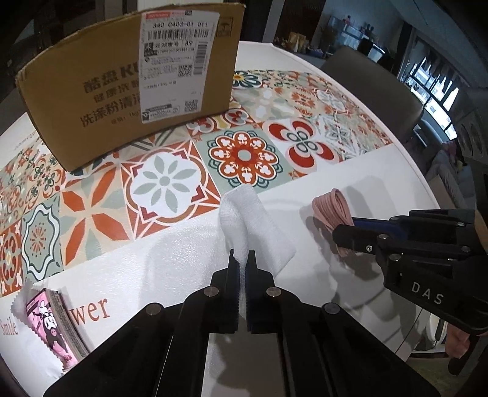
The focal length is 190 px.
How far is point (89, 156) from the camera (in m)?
0.155
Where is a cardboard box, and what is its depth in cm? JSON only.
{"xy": [104, 105], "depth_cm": 12.3}
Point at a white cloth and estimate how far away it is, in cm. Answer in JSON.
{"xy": [260, 231], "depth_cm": 15.4}
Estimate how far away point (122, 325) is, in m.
0.106
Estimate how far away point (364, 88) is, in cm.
38.4
